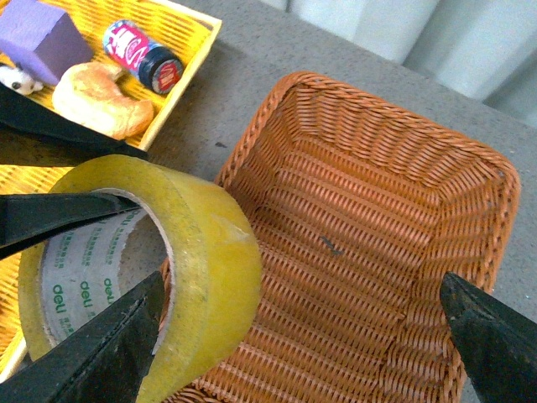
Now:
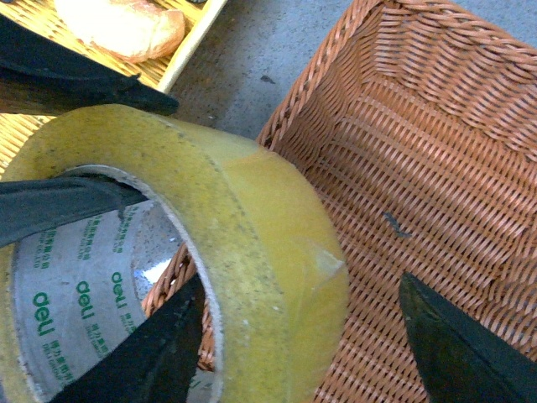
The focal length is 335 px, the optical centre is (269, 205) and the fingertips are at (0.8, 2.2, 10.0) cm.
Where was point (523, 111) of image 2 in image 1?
[409, 150]
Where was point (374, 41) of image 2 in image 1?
[295, 111]
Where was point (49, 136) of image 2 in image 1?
[71, 177]
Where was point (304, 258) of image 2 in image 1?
[220, 226]
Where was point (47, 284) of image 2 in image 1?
[61, 279]
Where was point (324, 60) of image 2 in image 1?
[256, 126]
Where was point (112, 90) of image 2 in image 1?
[110, 147]
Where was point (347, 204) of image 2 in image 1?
[290, 233]
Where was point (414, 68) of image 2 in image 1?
[328, 127]
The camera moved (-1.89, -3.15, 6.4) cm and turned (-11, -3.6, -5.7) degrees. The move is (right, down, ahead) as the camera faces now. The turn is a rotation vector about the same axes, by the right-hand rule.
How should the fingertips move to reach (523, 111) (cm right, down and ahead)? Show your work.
Match in image 1: (409, 150)
Lens distortion: small
With the camera's turn undone = (409, 150) rotated by (11, 3.6, 5.7) degrees = (451, 95)
Disparity in x = 451 - 523 = -72 px
Pixels from centre = 451 - 269 = 182 px
Depth = (focal length * move right - pixels from centre * move ahead) / disparity = (335 * (-1.89) - 182 * 6.4) / (-72) = (-633.15 - 1164.8) / (-72) = -1797.95 / (-72) = 25.0 cm
Right of the camera ~ 19.2 cm
Down from the camera ~ -7.1 cm
From the fingertips = (right, down, depth) - fingertips = (19.2, -7.1, 25.0) - (0.8, 2.2, 10.0) = (18.4, -9.3, 15.0) cm
Between the fingers? no
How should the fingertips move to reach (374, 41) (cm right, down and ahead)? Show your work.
Match in image 1: (295, 111)
Lens distortion: small
With the camera's turn undone = (295, 111) rotated by (11, 3.6, 5.7) degrees = (333, 40)
Disparity in x = 333 - 374 = -41 px
Pixels from centre = 333 - 269 = 64 px
Depth = (focal length * move right - pixels from centre * move ahead) / disparity = (335 * (-1.89) - 64 * 6.4) / (-41) = (-633.15 - 409.6) / (-41) = -1042.75 / (-41) = 25.4 cm
Right of the camera ~ 8.1 cm
Down from the camera ~ -12.6 cm
From the fingertips = (right, down, depth) - fingertips = (8.1, -12.6, 25.4) - (0.8, 2.2, 10.0) = (7.3, -14.8, 15.4) cm
Between the fingers? no
